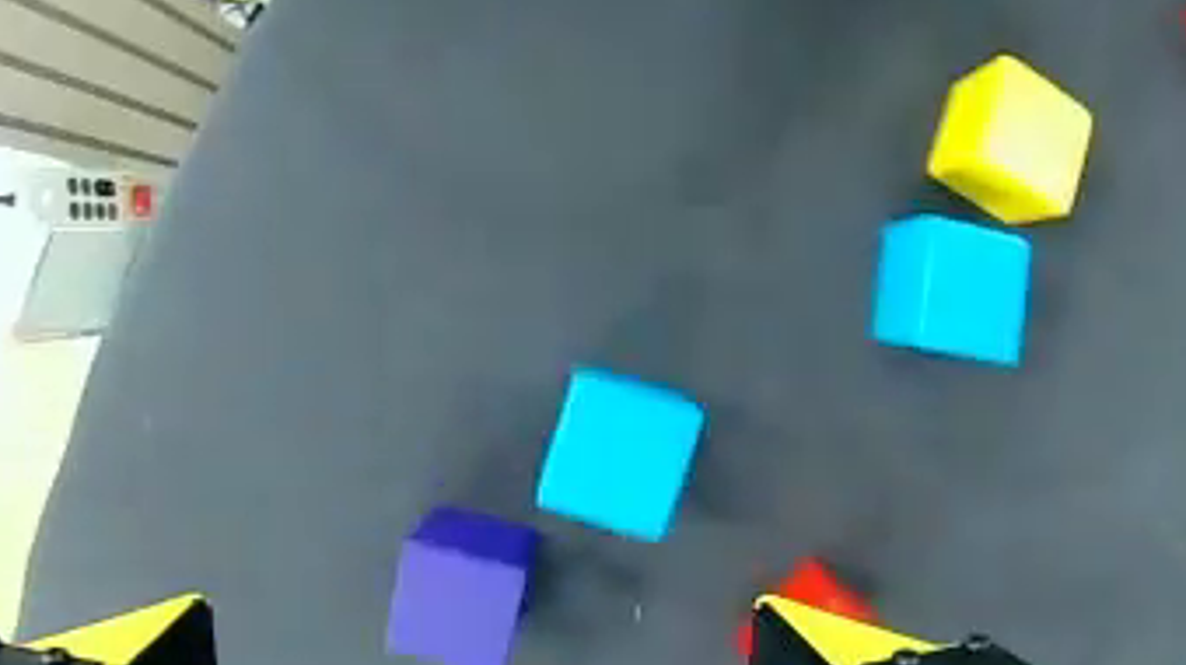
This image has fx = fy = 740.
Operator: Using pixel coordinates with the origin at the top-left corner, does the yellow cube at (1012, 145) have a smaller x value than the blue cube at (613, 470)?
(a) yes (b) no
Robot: b
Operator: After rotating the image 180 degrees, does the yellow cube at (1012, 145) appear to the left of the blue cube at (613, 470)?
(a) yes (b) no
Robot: a
